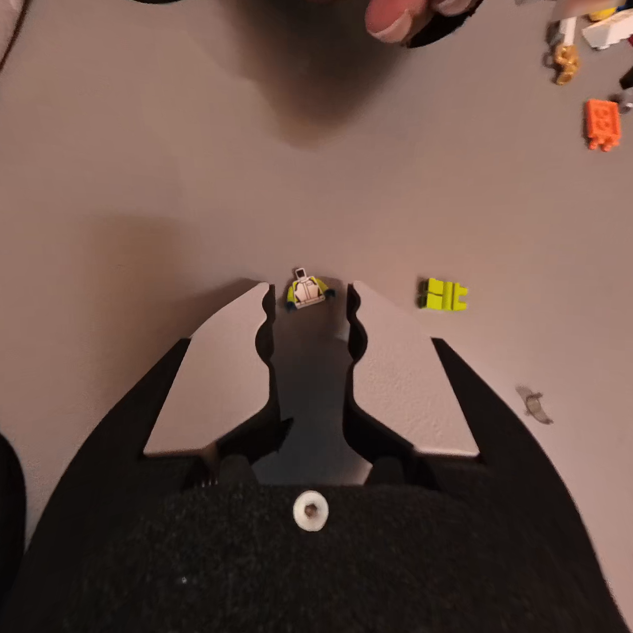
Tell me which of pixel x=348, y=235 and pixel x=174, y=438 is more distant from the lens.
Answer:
pixel x=348, y=235
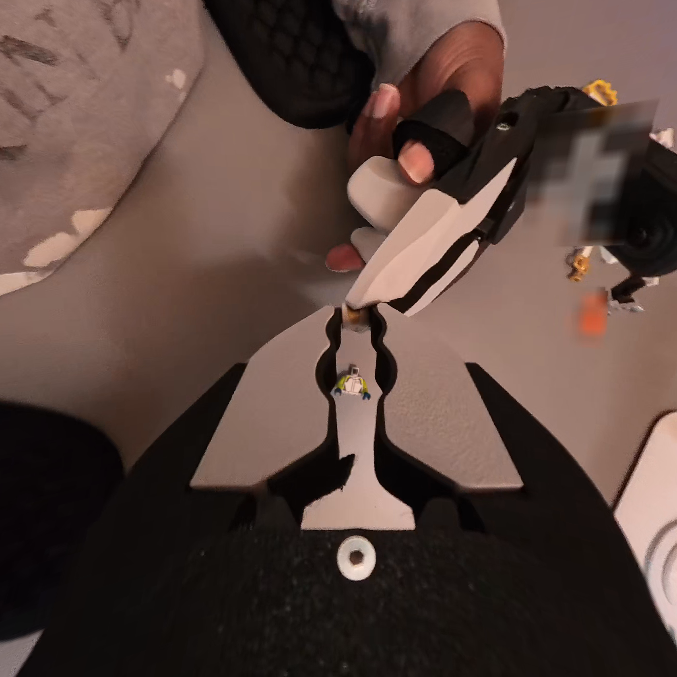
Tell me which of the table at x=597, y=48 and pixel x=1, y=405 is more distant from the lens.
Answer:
table at x=597, y=48
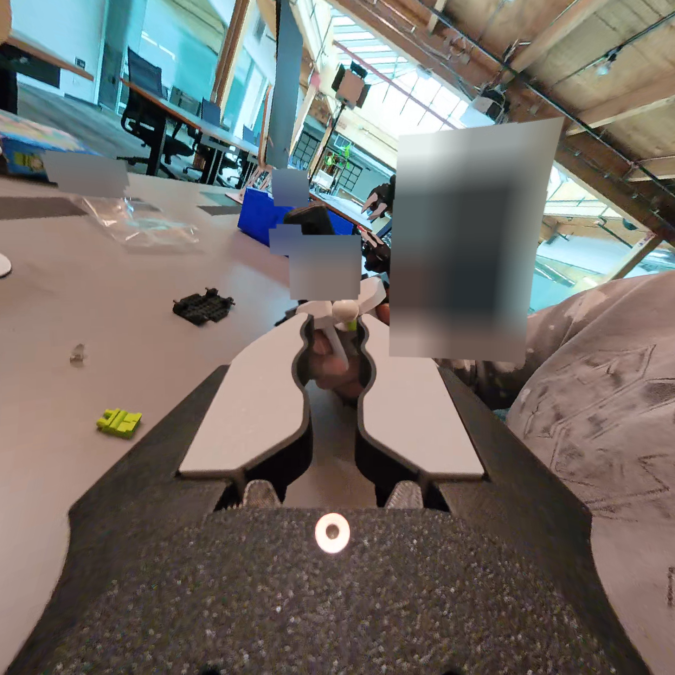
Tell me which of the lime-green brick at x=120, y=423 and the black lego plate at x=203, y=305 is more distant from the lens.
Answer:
black lego plate
